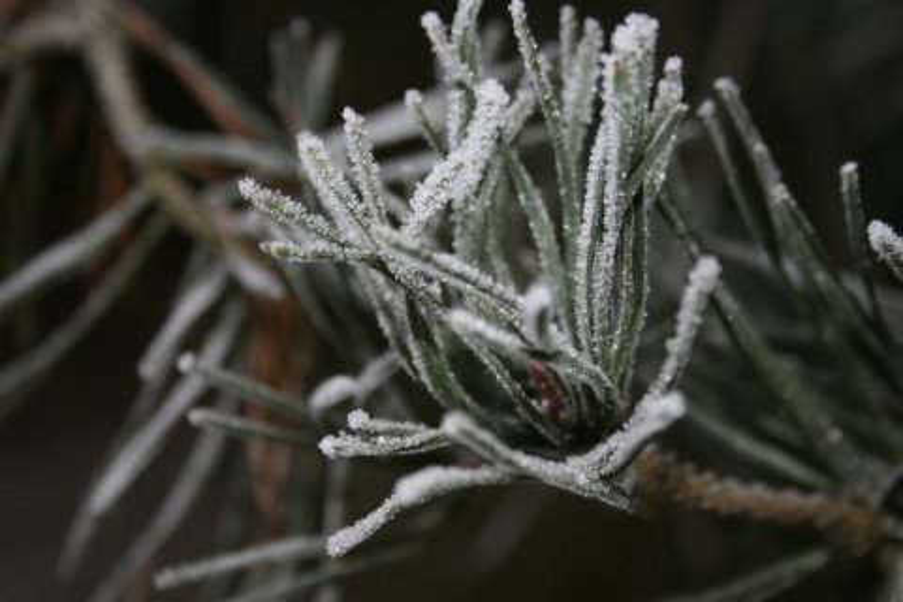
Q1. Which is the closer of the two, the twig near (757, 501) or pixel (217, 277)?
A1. twig near (757, 501)

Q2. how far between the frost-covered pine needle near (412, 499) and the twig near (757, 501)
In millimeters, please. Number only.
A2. 83

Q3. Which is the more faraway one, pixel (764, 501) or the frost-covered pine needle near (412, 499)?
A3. pixel (764, 501)

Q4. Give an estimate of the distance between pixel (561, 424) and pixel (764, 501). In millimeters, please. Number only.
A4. 43

